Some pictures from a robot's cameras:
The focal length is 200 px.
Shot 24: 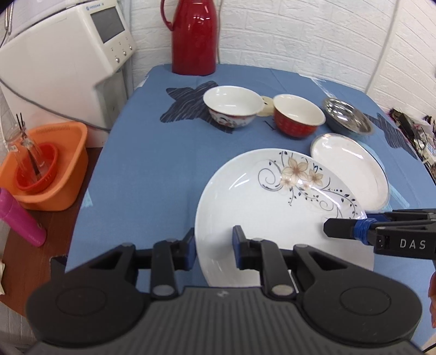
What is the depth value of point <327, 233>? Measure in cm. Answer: approximately 17.4 centimeters
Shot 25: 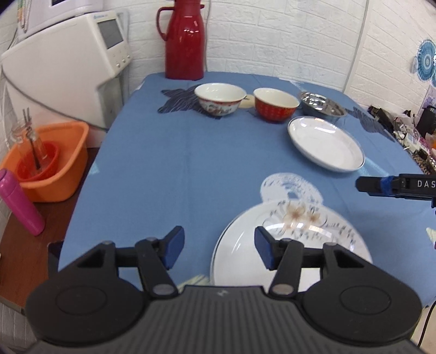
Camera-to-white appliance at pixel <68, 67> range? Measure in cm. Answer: approximately 37.4 centimeters
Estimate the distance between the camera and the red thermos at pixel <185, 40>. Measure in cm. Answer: approximately 51.3 centimeters
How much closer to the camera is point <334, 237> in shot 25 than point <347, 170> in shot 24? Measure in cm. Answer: 11.1 centimeters
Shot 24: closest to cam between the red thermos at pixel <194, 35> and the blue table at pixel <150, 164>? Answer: the blue table
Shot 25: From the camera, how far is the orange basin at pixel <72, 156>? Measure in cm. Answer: approximately 40.1 centimeters
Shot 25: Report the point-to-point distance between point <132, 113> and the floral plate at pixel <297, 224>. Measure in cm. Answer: approximately 41.7 centimeters
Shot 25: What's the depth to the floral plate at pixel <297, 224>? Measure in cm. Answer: approximately 23.2 centimeters
